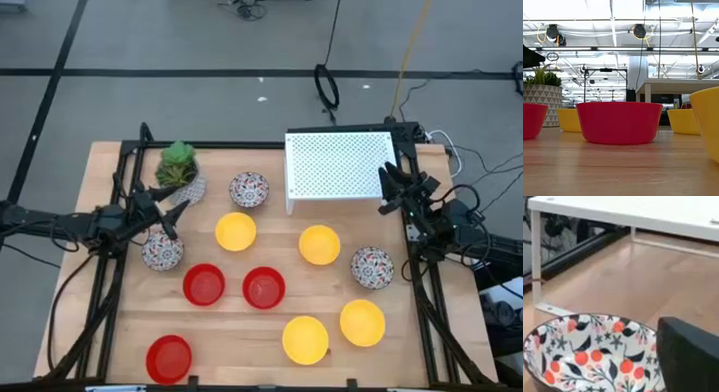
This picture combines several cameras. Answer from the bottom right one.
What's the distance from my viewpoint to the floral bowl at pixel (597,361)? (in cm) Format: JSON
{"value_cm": 37.4}

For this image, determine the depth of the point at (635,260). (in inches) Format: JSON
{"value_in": 26.1}

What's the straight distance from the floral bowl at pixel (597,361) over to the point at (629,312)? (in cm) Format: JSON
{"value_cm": 14.1}

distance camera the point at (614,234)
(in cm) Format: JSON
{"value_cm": 74.5}

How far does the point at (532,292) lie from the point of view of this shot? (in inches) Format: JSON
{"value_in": 19.1}

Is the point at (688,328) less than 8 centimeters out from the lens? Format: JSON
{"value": false}

